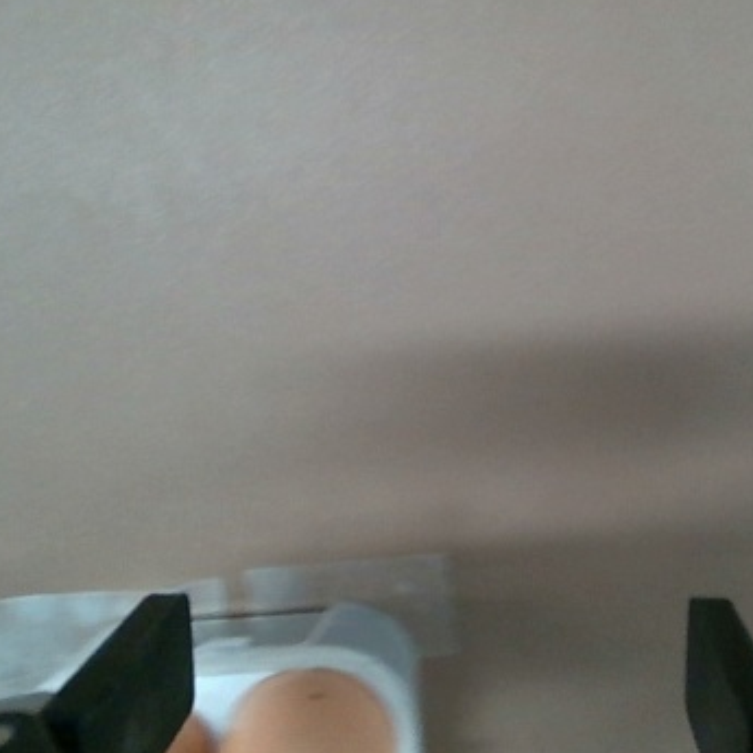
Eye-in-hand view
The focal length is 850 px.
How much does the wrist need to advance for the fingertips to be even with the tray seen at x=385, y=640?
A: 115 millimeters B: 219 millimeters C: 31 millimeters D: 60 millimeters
D
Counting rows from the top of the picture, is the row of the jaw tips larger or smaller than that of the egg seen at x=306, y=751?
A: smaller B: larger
A
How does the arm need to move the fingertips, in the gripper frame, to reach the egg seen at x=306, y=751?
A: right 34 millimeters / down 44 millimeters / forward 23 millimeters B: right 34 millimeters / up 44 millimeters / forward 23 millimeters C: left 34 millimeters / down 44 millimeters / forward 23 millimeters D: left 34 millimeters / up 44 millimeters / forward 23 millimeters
C
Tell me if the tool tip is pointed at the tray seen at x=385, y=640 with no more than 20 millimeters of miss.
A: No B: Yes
A
